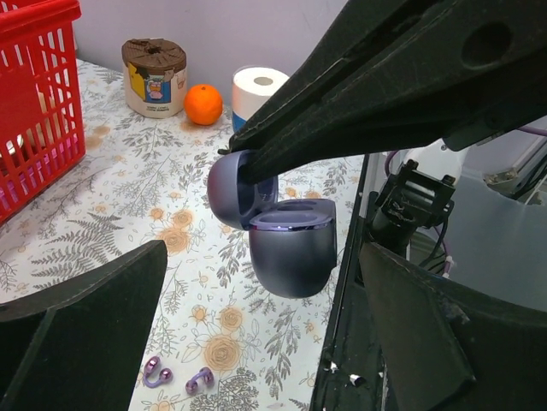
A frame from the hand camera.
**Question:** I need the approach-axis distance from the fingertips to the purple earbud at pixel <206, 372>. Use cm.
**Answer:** 0.7 cm

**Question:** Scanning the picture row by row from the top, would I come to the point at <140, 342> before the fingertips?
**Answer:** no

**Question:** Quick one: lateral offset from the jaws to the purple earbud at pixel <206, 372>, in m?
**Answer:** left: 0.061 m

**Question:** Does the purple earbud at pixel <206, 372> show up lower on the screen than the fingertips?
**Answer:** yes

